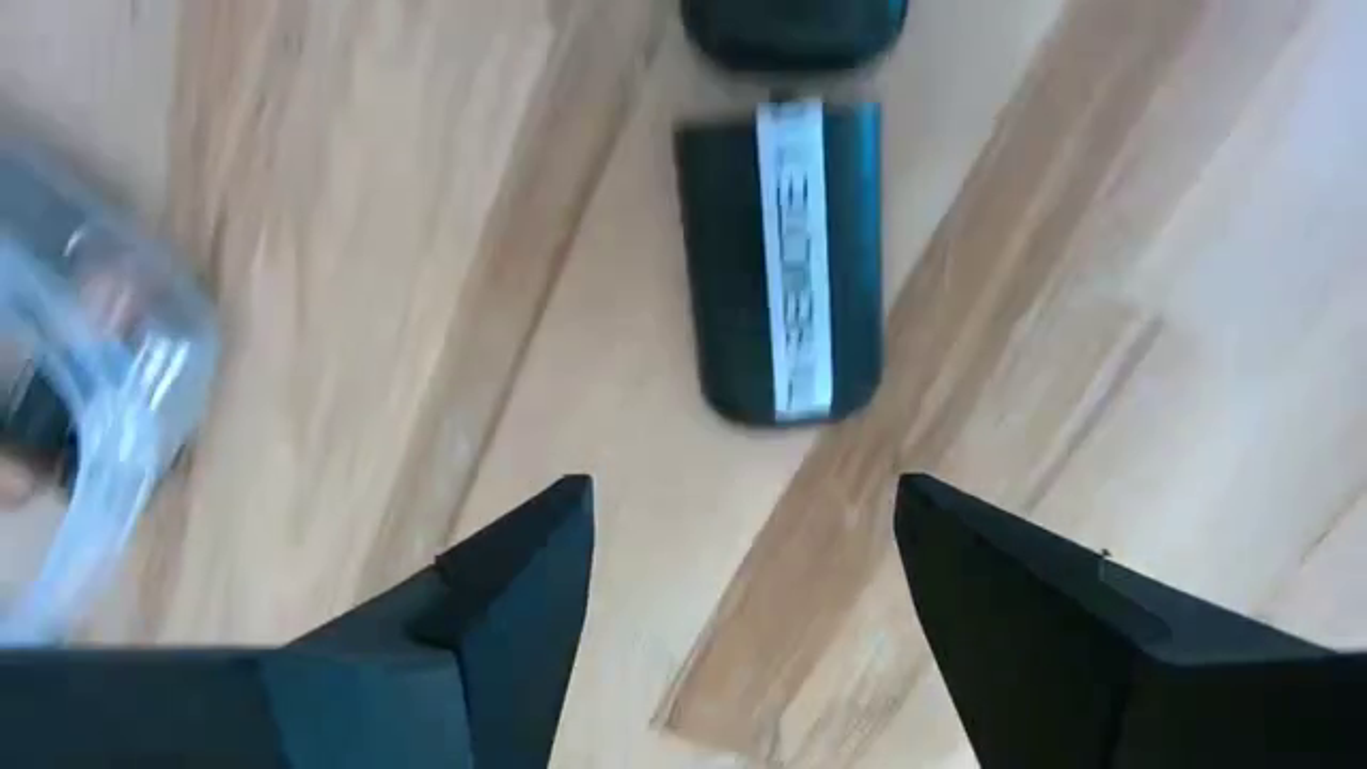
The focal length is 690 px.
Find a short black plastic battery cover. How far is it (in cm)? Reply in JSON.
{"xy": [776, 169], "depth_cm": 12.9}
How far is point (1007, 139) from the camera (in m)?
0.142
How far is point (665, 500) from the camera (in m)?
0.171
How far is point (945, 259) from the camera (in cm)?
15.1
